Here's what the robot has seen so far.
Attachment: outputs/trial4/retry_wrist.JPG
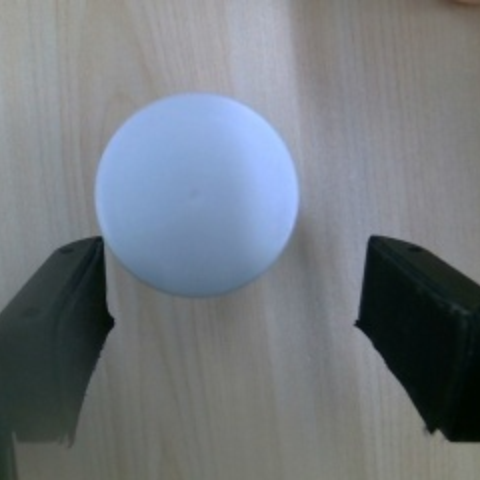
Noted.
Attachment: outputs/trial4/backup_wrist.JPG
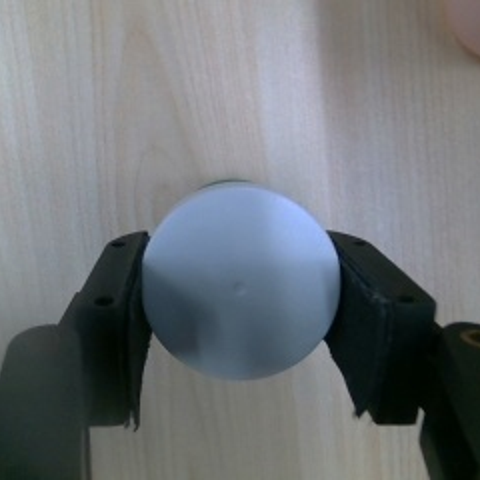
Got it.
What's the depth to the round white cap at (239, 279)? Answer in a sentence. It's about 7.4 cm away.
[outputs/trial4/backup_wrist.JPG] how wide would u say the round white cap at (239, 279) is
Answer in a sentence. It measures about 3.4 cm.
